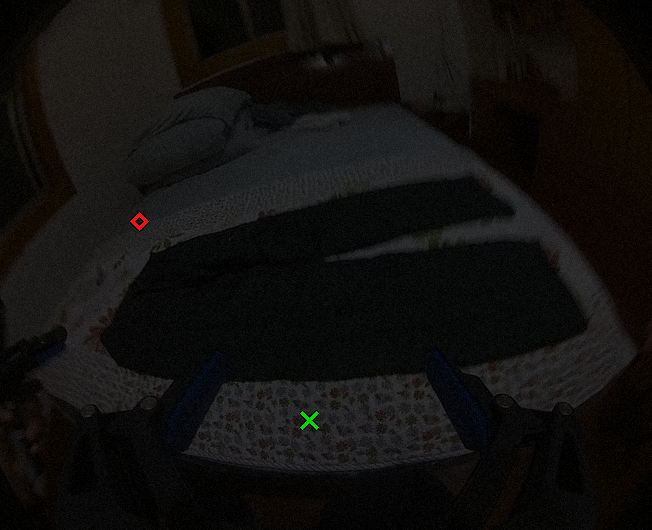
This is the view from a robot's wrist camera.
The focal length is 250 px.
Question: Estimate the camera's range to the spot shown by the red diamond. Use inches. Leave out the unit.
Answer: 36.4

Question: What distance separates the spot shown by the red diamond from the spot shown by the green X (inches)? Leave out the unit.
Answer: 46.1

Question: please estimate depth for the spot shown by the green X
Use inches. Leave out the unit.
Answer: 10.5

